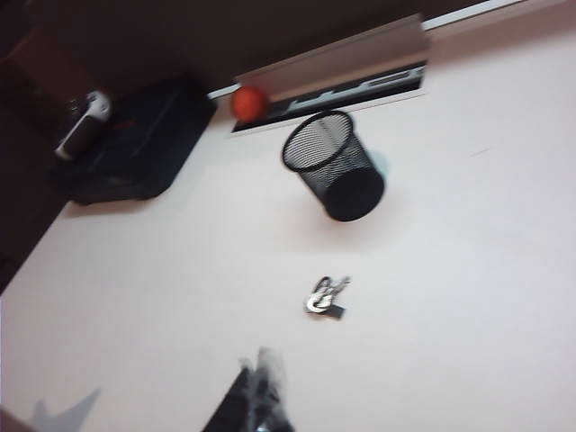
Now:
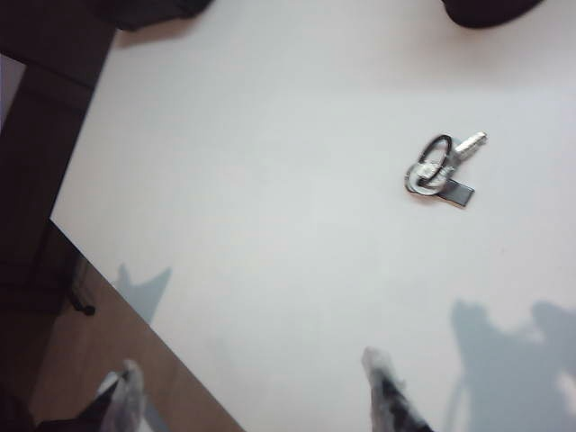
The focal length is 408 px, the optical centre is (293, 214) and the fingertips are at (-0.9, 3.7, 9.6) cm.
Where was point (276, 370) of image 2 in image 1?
out of view
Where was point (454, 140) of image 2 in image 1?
[332, 280]
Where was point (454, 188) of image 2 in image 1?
[334, 308]
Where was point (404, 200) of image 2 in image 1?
[303, 317]
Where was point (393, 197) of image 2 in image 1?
[296, 316]
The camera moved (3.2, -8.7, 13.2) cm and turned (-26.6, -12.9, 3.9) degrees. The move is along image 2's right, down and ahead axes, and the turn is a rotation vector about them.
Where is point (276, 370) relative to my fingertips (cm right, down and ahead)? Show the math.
In image 1: out of view, so can't triangulate
Depth by eye: about 33.2 cm
Right of the camera = (x - centre x) * depth / focal length = (276 - 293) * 33.2 / 408 = -1.4 cm
Down from the camera = (y - centre y) * depth / focal length = (370 - 214) * 33.2 / 408 = 12.7 cm
Offset = (right, down, depth) - fingertips = (-1.4, 12.7, 33.2) - (-0.9, 3.7, 9.6) = (-0.5, 9.0, 23.6) cm
Between the fingers? no
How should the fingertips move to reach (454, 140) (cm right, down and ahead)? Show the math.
In image 1: (332, 280)
Lens distortion: small
Without the rotation = (332, 280) rotated by (26.6, 12.9, -3.9) degrees = (431, 77)
Shift in y = 77 - 140 = -63 px
Pixels from centre = 77 - 214 = -137 px
Depth = (focal length * move down - pixels from centre * move ahead) / shift = (408 * (-8.7) - (-137) * 13.2) / (-63) = (-3549.6 - (-1808.4)) / (-63) = -1741.2 / (-63) = 27.6 cm
Right of the camera = (x - centre x) * depth / focal length = (454 - 293) * 27.6 / 408 = 10.9 cm
Down from the camera = (y - centre y) * depth / focal length = (140 - 214) * 27.6 / 408 = -5.0 cm
Offset = (right, down, depth) - fingertips = (10.9, -5.0, 27.6) - (-0.9, 3.7, 9.6) = (11.8, -8.7, 18.0) cm
Between the fingers? no
